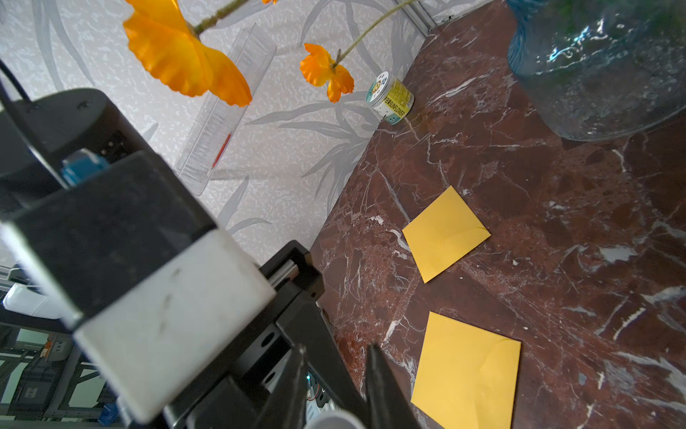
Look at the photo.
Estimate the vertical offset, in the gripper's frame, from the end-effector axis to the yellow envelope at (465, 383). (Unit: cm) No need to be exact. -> Down by 19 cm
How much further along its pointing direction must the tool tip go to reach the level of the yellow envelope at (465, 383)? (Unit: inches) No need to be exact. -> 4 in
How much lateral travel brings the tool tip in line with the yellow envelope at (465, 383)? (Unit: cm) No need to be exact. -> Right by 15 cm
